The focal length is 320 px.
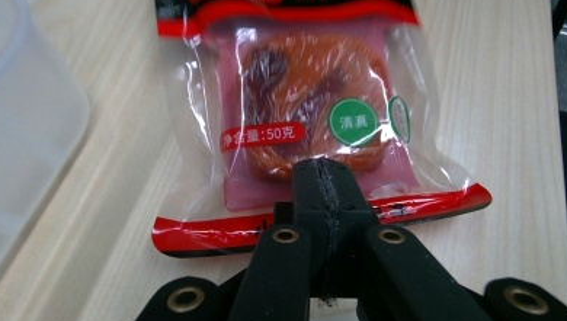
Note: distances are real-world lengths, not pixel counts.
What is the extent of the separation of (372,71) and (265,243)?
67 mm

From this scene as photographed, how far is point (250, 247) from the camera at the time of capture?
0.090m

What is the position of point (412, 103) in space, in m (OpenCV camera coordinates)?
(0.057, -0.025, 0.138)

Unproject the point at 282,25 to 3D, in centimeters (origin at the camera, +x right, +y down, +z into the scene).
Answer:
(0.0, -4.7, 11.1)

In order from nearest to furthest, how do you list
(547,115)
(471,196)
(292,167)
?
(292,167) → (471,196) → (547,115)

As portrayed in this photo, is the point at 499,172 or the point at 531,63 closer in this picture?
the point at 499,172

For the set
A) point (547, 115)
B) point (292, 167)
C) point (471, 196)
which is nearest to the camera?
point (292, 167)

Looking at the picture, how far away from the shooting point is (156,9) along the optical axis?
15.0 centimetres

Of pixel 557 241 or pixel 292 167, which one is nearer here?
pixel 292 167

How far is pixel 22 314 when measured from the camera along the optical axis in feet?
0.337

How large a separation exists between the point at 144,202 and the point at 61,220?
1.17 inches

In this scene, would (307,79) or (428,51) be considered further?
(428,51)

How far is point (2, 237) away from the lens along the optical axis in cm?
9.7

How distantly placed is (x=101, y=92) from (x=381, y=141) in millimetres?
119

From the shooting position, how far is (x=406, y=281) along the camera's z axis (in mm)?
55

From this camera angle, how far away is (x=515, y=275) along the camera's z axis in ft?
0.363

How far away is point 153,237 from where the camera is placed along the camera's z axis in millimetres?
102

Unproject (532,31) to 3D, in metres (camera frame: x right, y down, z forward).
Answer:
(0.127, -0.066, 0.158)

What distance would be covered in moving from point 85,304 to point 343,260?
0.292 ft

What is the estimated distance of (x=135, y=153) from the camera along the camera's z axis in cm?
12.6

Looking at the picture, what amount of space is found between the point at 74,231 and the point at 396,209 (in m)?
0.111

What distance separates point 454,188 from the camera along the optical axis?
117 millimetres

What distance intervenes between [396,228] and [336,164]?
2.5 cm
